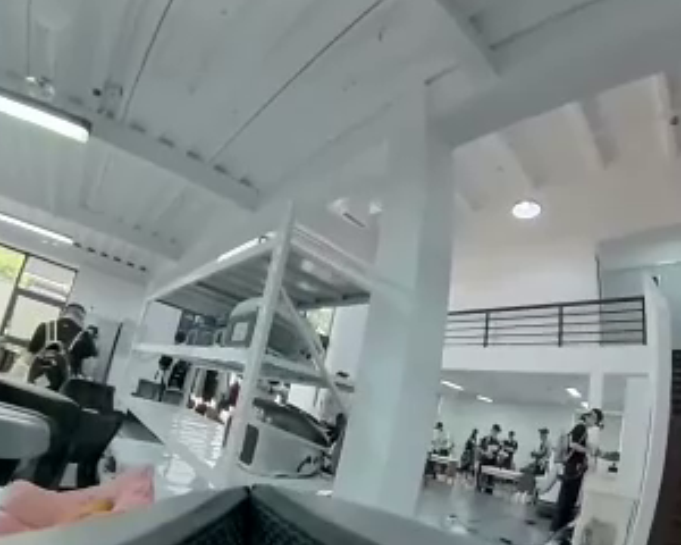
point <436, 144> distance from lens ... 1.59 meters.
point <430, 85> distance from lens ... 1.64 meters.
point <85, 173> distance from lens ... 2.56 meters.
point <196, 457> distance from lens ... 1.05 meters.
